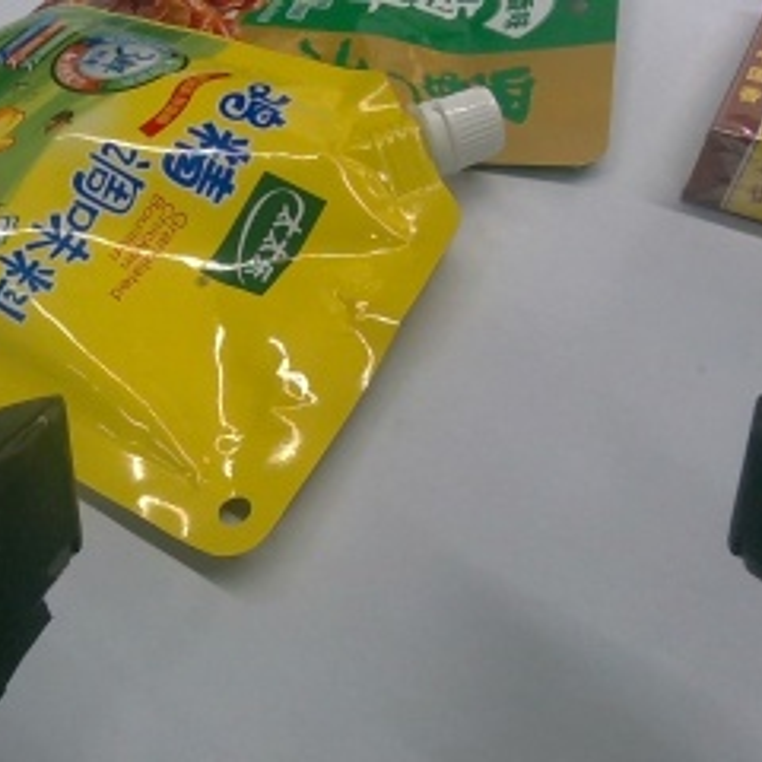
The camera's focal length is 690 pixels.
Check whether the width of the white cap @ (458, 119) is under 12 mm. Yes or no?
no
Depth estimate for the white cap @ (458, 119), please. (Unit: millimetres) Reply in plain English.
The distance from the camera to the white cap @ (458, 119) is 192 mm.
